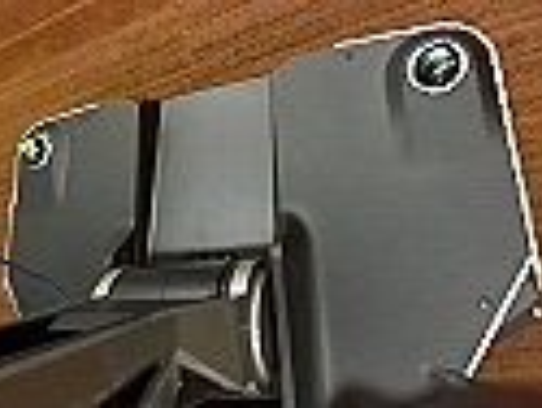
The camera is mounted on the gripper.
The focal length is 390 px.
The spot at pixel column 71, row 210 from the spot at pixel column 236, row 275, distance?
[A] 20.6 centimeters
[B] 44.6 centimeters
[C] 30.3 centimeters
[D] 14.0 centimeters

C

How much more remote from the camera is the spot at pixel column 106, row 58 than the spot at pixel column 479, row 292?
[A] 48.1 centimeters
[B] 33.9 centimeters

A

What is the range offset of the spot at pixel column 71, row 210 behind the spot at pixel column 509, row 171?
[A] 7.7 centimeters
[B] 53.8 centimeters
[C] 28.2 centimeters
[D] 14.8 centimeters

D

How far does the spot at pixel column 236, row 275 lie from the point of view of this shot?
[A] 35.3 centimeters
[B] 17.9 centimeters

A

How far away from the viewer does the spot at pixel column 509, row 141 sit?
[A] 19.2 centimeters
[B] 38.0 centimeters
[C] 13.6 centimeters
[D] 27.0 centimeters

B

